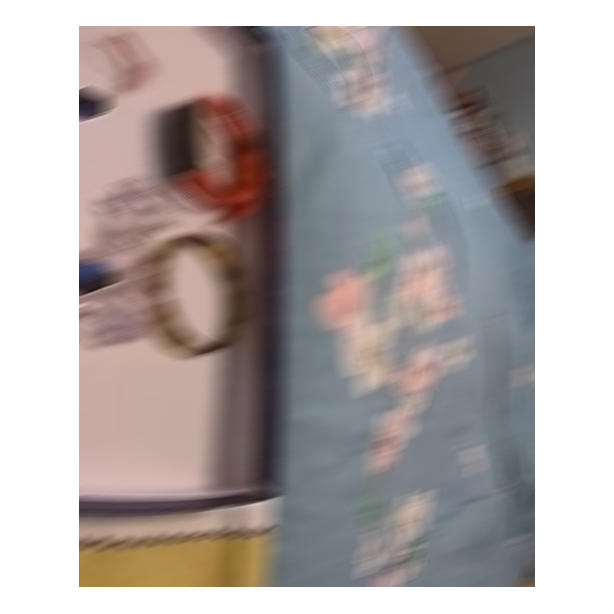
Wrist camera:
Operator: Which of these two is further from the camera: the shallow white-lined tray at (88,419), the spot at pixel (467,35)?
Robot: Between the shallow white-lined tray at (88,419) and the spot at pixel (467,35), the greater distance from the camera belongs to the spot at pixel (467,35).
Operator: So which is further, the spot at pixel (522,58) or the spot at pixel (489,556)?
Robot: Comparing the spot at pixel (522,58) with the spot at pixel (489,556), the object at greater depth is the spot at pixel (522,58).
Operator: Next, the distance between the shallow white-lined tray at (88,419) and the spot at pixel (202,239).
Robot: The straight-line distance between the shallow white-lined tray at (88,419) and the spot at pixel (202,239) is 10.9 centimeters.
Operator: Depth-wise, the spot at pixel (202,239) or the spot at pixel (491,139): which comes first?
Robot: Measured from the camera, the closer of the spot at pixel (202,239) and the spot at pixel (491,139) is the spot at pixel (202,239).
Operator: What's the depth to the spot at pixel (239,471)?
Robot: The spot at pixel (239,471) appears at a camera distance of 23.3 centimeters.
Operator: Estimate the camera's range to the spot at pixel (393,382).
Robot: The spot at pixel (393,382) has a depth from the camera of 59.4 centimeters.
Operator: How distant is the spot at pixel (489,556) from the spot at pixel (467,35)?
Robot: The spot at pixel (467,35) and the spot at pixel (489,556) are 259.9 centimeters apart.
